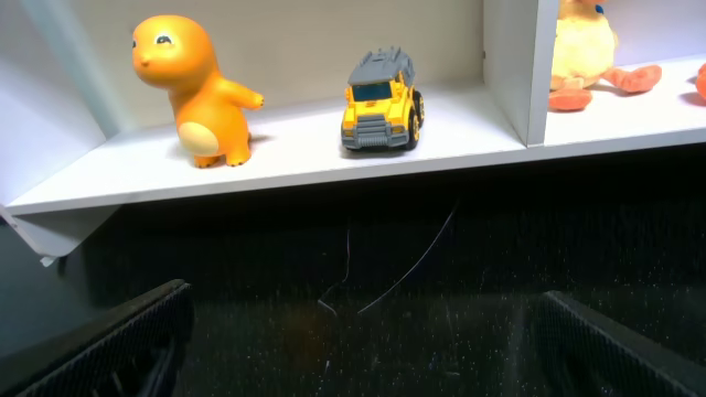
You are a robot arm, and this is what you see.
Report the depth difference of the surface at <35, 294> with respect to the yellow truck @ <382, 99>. About 0.108 m
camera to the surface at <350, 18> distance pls About 0.416 m
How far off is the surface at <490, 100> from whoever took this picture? About 0.363 m
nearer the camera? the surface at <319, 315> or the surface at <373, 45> The surface at <319, 315>
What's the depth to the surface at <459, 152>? About 0.288 m
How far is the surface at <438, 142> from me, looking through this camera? About 0.308 m
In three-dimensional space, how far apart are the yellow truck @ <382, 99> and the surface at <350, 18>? About 0.186 m
